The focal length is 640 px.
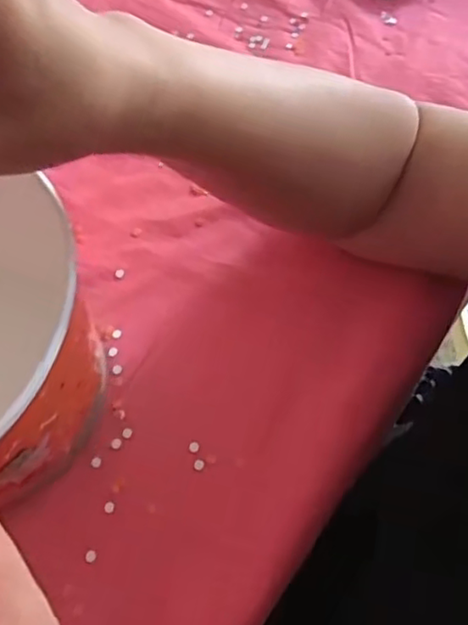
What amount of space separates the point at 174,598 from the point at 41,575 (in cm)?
6.6

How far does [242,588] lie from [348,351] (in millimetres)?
133

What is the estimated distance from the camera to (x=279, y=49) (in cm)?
45.2

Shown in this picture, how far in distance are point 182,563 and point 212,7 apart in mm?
387

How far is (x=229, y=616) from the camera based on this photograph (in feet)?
1.117

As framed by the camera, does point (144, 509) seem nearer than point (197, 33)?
Yes

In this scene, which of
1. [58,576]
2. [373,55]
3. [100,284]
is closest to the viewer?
[58,576]

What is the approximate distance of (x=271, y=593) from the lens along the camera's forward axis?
34.6 cm

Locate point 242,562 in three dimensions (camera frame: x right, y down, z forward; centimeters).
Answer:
(0.4, 12.5, 34.7)

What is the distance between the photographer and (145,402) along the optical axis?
365mm

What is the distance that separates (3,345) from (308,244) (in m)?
0.182

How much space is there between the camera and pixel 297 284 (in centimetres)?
38.2

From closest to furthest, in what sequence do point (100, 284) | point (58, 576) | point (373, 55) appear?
point (58, 576)
point (100, 284)
point (373, 55)

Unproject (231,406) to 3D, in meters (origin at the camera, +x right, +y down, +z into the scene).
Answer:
(-0.001, 0.050, 0.365)

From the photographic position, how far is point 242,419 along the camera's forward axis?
1.191 ft

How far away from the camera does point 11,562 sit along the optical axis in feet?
0.699

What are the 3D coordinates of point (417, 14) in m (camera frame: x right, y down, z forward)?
(0.139, -0.225, 0.459)

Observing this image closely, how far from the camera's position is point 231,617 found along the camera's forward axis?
0.340 meters

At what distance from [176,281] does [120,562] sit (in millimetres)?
153

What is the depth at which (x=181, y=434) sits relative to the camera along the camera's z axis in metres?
0.359

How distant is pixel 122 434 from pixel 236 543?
0.082 meters

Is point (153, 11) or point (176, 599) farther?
point (153, 11)
